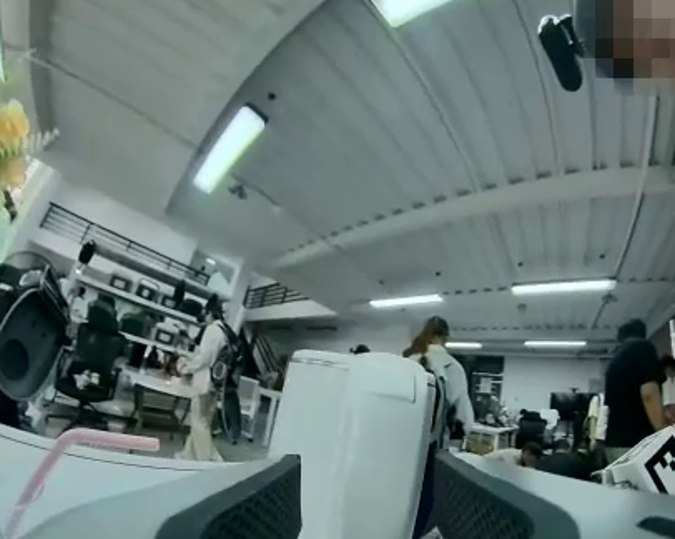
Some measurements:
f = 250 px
Q1. how far away is point (x=364, y=320) from the camera in this shot
A1. 4.79m

Q2. In this picture, how far from the camera is point (x=459, y=418)?
A2. 0.97m

Q3. Guess how far point (x=587, y=343) is from the lens.
A3. 3.15m

Q4. For this photo, is point (x=228, y=225) or point (x=155, y=323) closer to the camera?
A4. point (x=155, y=323)

